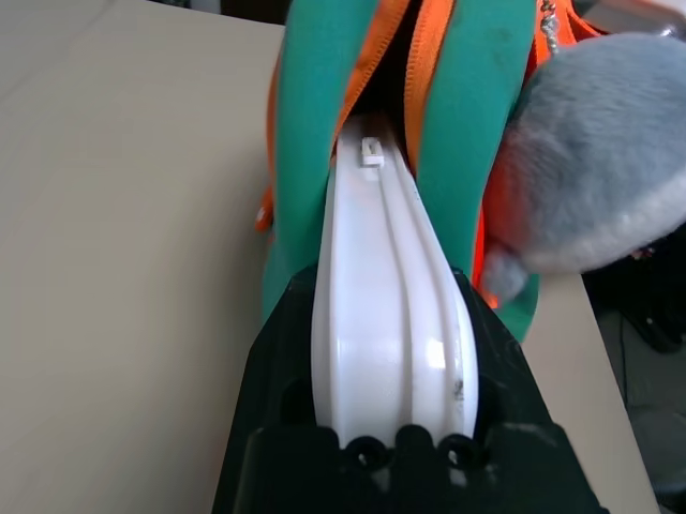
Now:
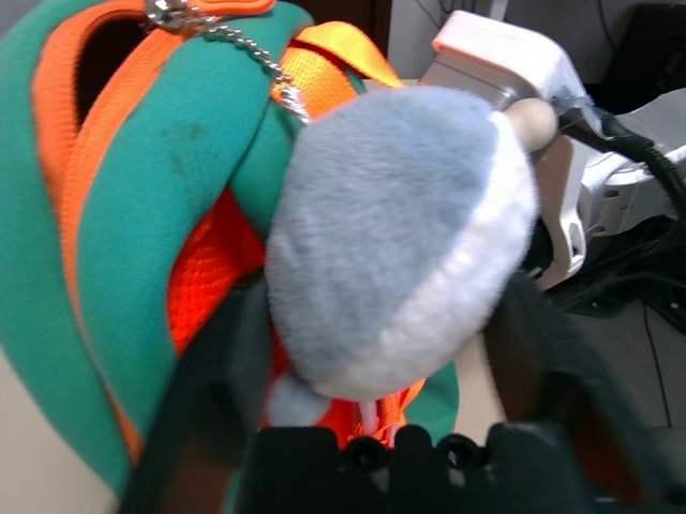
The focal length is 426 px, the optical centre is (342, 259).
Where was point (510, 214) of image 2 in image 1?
out of view
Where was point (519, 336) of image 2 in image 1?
on the gripper
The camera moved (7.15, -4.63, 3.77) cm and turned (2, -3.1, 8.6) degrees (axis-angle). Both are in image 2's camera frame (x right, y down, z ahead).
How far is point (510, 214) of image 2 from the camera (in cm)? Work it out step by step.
Same point in image 1: out of view, so can't triangulate
Depth ~ 8.5 cm
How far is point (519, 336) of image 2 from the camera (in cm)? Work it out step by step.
Same point in image 1: it moves with the camera, so can't triangulate
Depth ~ 8.0 cm
